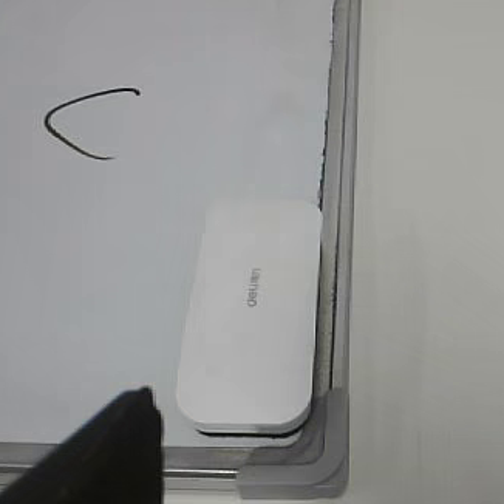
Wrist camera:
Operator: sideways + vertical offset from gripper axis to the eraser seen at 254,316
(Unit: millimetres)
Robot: Move 42mm left and 91mm down.
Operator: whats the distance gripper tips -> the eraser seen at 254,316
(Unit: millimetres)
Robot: 242mm in a straight line.
